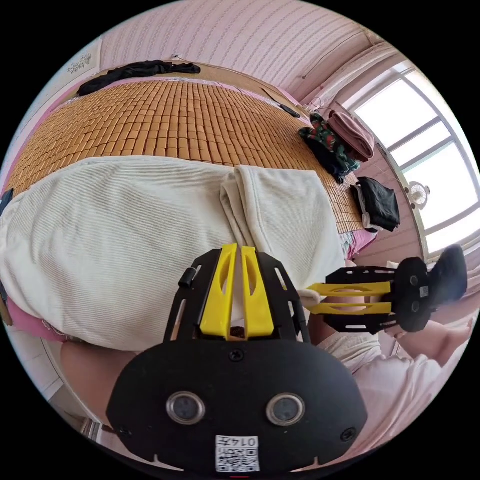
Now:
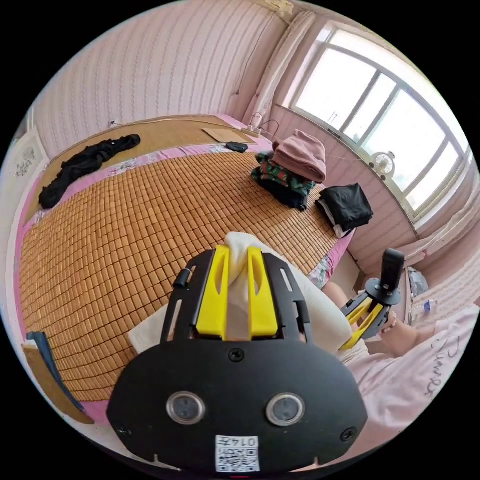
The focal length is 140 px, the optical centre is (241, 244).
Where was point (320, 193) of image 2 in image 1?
[359, 178]
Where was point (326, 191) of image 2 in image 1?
[365, 178]
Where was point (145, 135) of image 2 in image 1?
[205, 71]
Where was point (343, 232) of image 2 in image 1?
[370, 223]
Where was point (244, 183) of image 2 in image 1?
[291, 133]
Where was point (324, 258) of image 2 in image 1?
[349, 233]
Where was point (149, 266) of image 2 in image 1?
[167, 134]
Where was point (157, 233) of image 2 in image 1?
[191, 119]
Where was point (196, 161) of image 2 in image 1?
[250, 99]
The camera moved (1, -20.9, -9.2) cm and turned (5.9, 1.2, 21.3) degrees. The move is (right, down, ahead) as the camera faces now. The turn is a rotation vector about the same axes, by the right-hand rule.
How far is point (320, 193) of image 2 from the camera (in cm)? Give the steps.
Match in image 1: (359, 178)
Lens distortion: too large to triangulate
Estimated depth ≈ 69.5 cm
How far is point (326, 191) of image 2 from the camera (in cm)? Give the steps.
Match in image 1: (365, 178)
Lens distortion: too large to triangulate
Estimated depth ≈ 66.7 cm
